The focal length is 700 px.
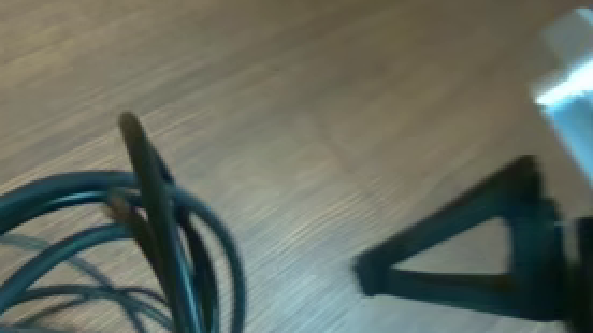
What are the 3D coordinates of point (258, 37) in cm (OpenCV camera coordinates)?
(-2.9, -9.4, 51.0)

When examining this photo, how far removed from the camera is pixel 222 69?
480mm

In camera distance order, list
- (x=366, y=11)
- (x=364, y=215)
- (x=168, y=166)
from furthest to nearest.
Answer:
(x=366, y=11)
(x=364, y=215)
(x=168, y=166)

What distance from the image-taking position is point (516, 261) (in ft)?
0.899

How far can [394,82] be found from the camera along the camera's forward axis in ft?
1.843

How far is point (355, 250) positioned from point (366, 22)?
0.678ft

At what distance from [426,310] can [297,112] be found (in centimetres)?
15.9

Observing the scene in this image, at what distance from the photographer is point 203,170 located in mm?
433

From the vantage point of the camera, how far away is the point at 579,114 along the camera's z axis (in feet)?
0.588

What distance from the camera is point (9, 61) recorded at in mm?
399

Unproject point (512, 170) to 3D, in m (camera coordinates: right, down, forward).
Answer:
(0.078, 0.002, 0.268)

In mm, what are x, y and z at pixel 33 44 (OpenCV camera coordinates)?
(-162, -75, 413)

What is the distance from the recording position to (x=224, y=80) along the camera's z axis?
1.561 ft

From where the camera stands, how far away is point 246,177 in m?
0.448

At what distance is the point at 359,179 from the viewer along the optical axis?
0.497 m

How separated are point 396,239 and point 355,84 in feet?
0.908

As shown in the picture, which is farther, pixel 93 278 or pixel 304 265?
pixel 304 265

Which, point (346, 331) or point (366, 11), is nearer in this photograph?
point (346, 331)

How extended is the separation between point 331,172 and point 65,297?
0.206 meters

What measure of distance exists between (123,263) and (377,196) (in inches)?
7.66

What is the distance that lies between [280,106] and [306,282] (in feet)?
0.420

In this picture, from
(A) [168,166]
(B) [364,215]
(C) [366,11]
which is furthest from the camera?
(C) [366,11]
